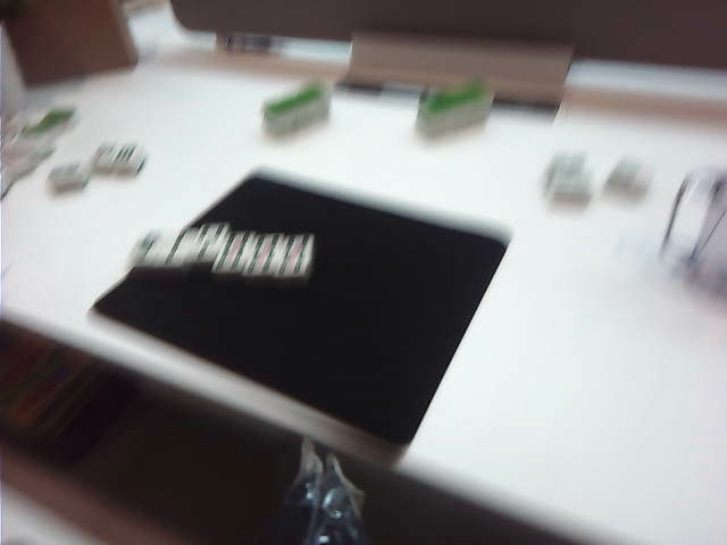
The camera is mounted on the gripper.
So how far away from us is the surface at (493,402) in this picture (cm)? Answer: Approximately 42.7 cm.
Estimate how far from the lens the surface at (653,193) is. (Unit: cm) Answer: Approximately 61.6 cm.
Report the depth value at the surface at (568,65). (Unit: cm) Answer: Approximately 80.3 cm.
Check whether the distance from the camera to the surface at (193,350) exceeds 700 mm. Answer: No.
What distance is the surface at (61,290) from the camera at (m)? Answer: Approximately 0.562 m.
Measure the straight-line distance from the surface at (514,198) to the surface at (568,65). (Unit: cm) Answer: Approximately 31.6 cm.
